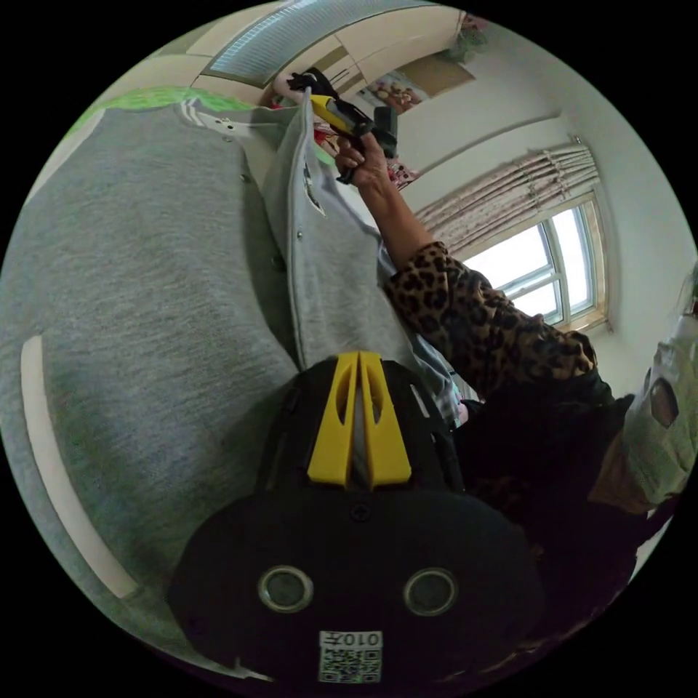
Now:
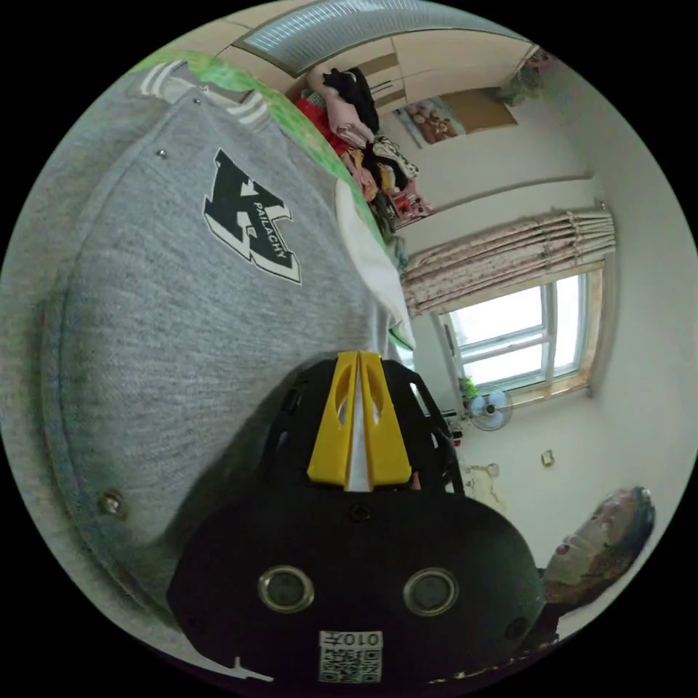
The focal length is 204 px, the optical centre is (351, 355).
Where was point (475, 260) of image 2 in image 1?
[467, 211]
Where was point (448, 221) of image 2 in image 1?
[434, 180]
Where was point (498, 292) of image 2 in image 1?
[496, 238]
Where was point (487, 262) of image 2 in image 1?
[478, 210]
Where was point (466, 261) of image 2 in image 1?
[458, 213]
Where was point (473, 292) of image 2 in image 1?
[473, 242]
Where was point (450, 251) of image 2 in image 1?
[442, 207]
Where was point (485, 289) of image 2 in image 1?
[483, 236]
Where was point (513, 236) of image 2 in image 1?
[497, 183]
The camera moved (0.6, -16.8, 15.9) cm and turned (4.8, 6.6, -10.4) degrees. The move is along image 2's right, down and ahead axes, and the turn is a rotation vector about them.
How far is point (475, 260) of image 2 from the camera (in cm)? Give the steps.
In image 1: (467, 211)
Lens distortion: too large to triangulate
Depth by eye ≈ 152.4 cm
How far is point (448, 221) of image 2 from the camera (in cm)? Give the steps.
In image 1: (434, 180)
Lens distortion: too large to triangulate
Depth by eye ≈ 155.9 cm
